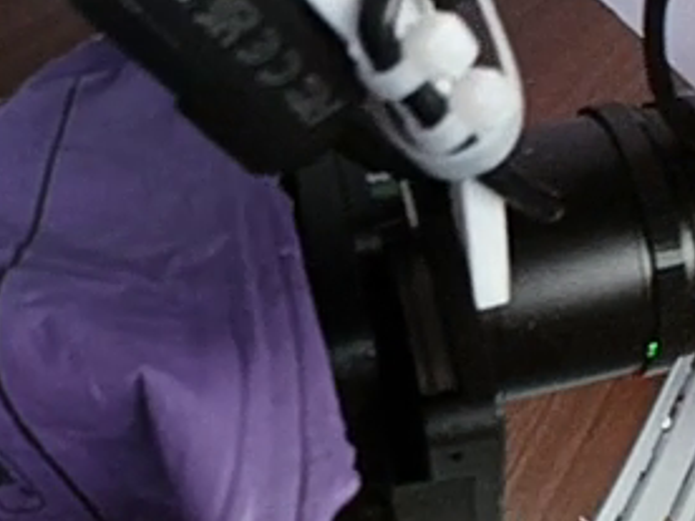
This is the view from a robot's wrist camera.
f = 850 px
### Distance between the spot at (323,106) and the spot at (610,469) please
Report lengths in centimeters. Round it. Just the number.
40

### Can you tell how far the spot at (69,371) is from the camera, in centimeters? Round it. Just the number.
10

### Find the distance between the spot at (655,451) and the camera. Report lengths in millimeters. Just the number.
484

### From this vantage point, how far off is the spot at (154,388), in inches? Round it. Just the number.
4

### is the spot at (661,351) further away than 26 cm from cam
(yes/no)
No.

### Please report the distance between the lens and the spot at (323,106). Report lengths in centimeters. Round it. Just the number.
11

